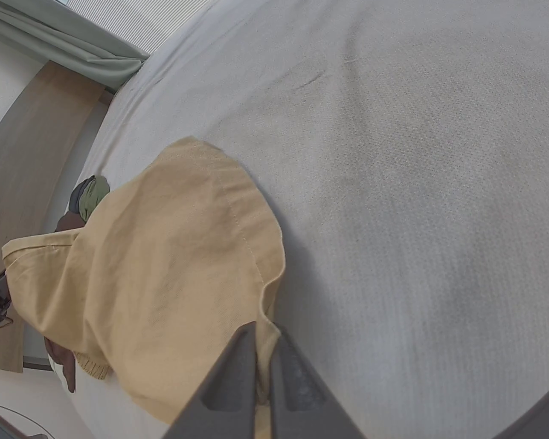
Depth reading at the spot at 293,309? (Unit: inches) About 4.8 in
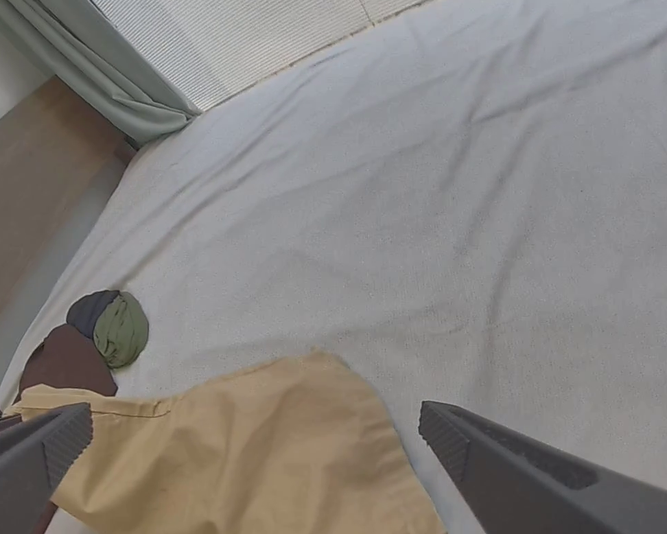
Depth reading at the spot at 17,199? (Unit: inches) About 32.0 in
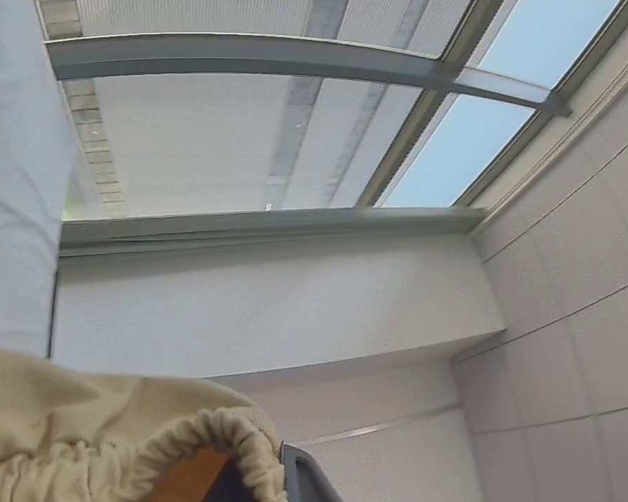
Depth reading at the spot at 473,411? (Unit: inches) About 108.0 in
